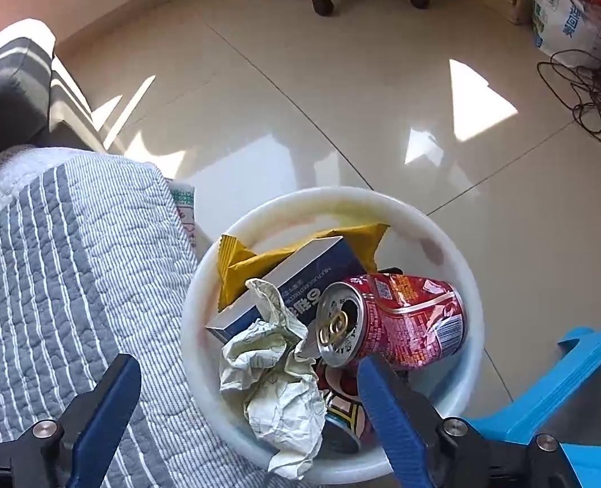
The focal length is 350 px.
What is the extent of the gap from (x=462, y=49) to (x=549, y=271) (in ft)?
2.08

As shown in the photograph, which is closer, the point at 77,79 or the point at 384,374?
the point at 384,374

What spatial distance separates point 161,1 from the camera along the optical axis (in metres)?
1.14

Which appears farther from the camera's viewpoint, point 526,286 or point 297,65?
point 297,65

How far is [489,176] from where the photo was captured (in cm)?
59.5

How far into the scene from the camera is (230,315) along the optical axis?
21.0 cm

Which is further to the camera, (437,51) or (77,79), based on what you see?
(77,79)

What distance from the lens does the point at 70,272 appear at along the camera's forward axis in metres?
0.28

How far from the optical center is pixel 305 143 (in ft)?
2.20

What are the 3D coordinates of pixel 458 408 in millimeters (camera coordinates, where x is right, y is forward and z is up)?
(94, 169, -91)

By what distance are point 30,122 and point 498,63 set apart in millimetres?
1070

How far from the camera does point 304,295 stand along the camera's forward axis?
0.681 feet

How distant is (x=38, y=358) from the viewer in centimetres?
24.6

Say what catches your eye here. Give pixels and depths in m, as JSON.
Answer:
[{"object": "crumpled paper", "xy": [282, 395], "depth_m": 0.169}, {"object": "dark blue carton", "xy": [299, 288], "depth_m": 0.204}, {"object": "dented red can", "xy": [400, 322], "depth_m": 0.185}, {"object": "white plastic bin", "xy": [446, 242], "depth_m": 0.217}, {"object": "yellow wrapper", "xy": [248, 259], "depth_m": 0.215}]

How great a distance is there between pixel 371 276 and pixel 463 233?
16.70 inches

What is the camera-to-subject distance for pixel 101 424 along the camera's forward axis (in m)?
0.07

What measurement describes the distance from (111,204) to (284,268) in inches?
8.29

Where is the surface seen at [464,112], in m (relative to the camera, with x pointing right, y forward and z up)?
(0.369, 0.670, 0.288)
